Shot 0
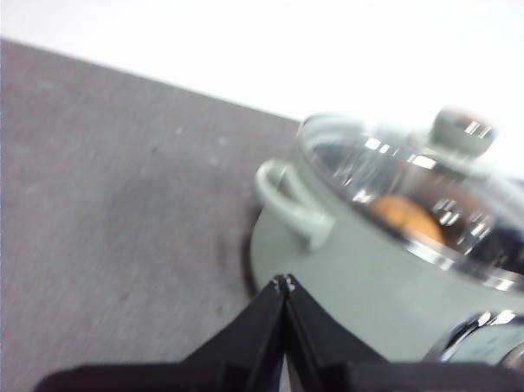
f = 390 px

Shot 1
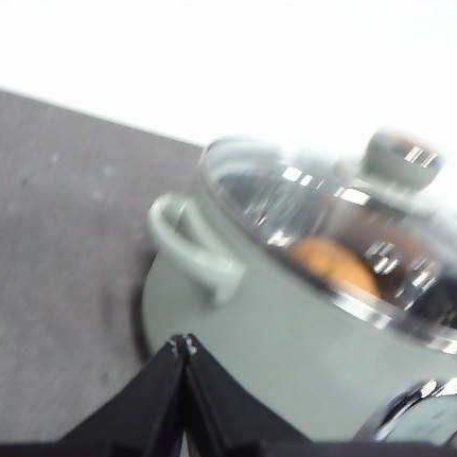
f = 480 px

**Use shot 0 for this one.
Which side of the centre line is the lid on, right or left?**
right

